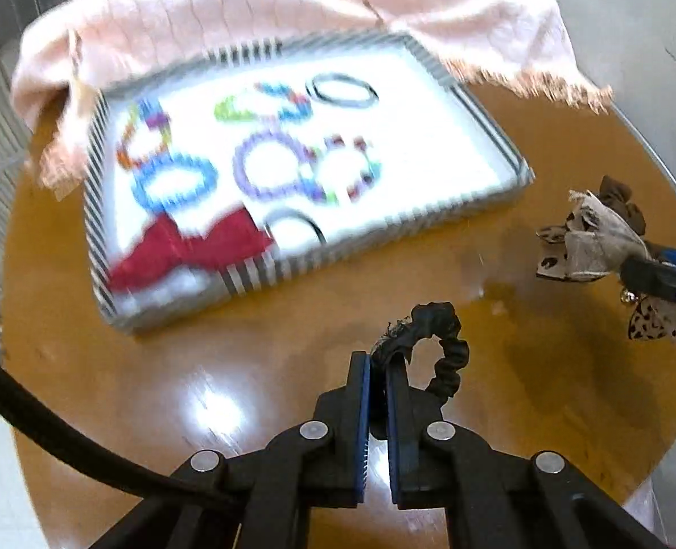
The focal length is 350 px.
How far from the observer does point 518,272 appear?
0.798 ft

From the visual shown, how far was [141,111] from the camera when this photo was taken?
264mm

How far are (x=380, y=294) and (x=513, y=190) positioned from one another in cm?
13.0

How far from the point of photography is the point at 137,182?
9.33 inches

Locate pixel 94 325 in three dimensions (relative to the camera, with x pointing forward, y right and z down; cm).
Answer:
(19.6, -16.8, 3.4)

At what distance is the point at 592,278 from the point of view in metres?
0.15

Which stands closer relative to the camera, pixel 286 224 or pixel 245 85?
pixel 286 224

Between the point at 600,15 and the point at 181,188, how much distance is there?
0.69 m

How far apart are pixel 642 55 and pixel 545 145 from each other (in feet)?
1.11

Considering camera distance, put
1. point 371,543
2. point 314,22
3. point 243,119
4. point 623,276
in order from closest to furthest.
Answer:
1. point 623,276
2. point 371,543
3. point 243,119
4. point 314,22

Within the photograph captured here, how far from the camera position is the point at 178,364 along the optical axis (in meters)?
0.19

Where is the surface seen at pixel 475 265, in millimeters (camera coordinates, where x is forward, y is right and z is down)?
(242, 100, -7)

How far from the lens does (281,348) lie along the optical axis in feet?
0.67

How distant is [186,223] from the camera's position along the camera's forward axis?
0.748 ft

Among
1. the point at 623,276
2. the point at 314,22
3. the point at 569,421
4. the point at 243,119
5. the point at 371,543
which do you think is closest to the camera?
the point at 623,276

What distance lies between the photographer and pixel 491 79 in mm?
362

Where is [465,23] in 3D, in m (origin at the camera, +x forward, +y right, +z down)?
(0.325, 0.145, -0.308)

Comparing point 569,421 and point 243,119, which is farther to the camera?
point 243,119

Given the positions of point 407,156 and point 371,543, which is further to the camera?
point 407,156

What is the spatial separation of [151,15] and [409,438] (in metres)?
0.39

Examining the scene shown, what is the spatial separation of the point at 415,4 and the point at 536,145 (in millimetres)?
225

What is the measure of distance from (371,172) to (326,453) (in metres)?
0.23

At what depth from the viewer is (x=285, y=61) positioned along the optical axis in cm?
30.1
